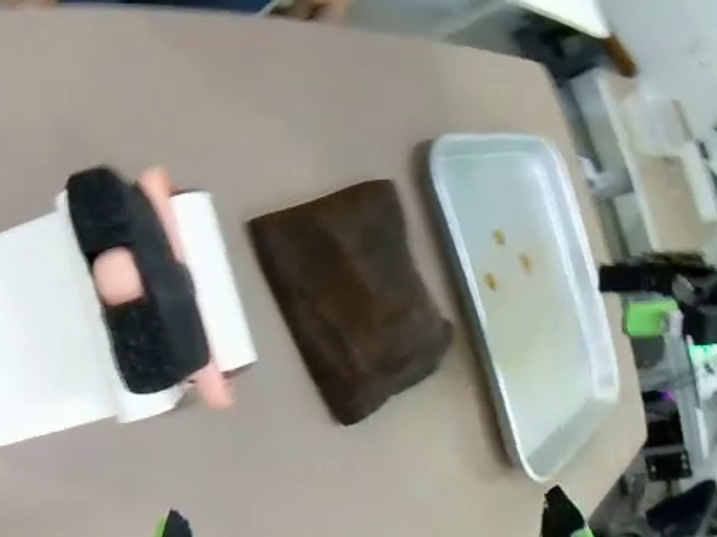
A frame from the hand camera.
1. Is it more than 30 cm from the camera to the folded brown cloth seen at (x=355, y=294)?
yep
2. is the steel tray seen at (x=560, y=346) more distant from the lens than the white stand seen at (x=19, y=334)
yep
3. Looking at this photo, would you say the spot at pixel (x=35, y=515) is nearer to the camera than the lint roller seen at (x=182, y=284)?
nope
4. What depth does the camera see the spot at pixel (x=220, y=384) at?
around 31.3 cm
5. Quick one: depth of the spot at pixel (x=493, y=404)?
around 59.8 cm
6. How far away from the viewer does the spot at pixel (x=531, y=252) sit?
around 72.6 cm
